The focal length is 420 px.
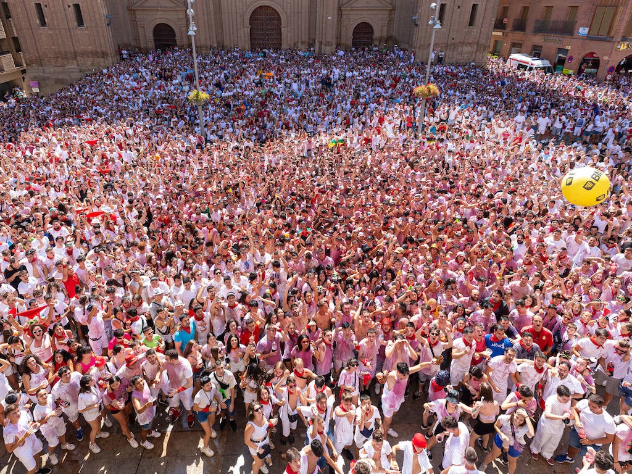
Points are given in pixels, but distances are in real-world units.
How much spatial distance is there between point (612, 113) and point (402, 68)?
12.5 meters

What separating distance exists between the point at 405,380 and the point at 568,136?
20.1 m

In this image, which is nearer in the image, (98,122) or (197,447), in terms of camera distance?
(197,447)

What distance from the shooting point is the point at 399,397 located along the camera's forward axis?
6.04 m

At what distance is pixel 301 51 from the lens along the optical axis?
1349 inches

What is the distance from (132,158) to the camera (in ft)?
52.5

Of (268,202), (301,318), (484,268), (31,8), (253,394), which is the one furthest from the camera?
(31,8)

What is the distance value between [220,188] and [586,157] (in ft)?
41.0

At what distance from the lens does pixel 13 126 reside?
1942cm

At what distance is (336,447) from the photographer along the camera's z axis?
5.70 metres

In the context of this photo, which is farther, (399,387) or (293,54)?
(293,54)

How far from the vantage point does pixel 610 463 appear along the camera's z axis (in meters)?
4.54

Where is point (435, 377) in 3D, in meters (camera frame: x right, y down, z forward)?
(1.70, 2.01, 6.14)

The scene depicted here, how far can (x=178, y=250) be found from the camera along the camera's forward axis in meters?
9.22

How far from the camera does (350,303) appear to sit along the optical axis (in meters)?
7.20

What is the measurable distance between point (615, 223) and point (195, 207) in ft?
33.0

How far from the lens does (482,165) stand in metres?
14.5

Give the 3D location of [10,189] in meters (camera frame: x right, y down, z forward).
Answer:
(-9.00, -1.41, 12.00)

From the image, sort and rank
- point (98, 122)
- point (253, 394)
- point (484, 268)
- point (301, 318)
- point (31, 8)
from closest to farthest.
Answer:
1. point (253, 394)
2. point (301, 318)
3. point (484, 268)
4. point (98, 122)
5. point (31, 8)

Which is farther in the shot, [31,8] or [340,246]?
[31,8]

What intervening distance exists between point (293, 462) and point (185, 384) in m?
2.05

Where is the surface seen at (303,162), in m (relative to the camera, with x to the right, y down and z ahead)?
(-0.44, -2.54, 14.43)

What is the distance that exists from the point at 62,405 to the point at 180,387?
1523 mm
